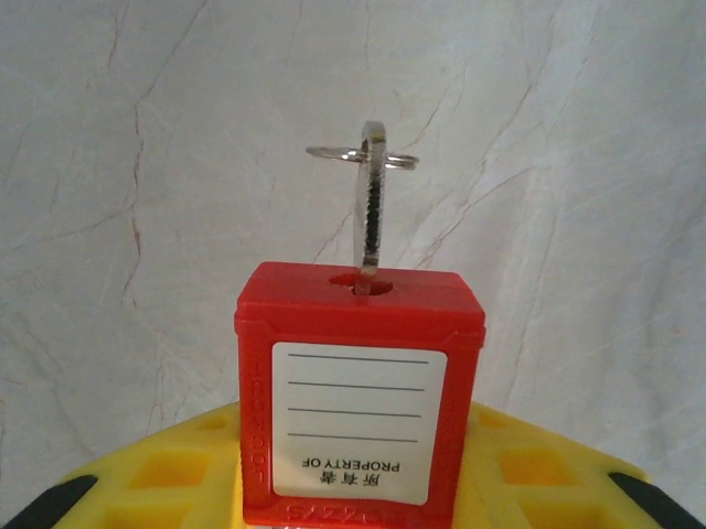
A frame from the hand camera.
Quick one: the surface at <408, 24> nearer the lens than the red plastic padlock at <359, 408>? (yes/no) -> no
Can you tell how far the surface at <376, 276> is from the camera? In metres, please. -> approx. 0.078m
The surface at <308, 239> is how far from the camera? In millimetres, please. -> approx. 153mm
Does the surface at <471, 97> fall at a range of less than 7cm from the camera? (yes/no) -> no
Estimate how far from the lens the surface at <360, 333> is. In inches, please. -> approx. 2.6in
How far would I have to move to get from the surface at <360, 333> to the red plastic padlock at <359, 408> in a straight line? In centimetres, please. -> approx. 1.3cm
